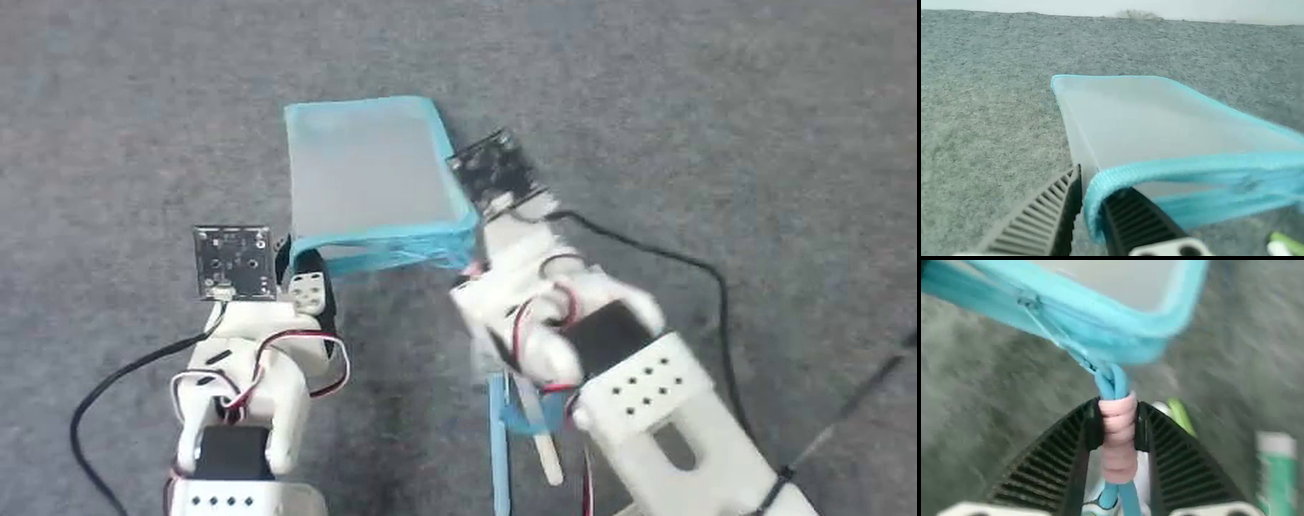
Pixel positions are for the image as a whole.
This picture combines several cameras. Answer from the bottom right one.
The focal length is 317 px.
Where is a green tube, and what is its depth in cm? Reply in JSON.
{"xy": [1276, 476], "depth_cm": 19.7}
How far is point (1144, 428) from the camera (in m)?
0.121
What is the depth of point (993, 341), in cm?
22.0
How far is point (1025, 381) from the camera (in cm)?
21.5
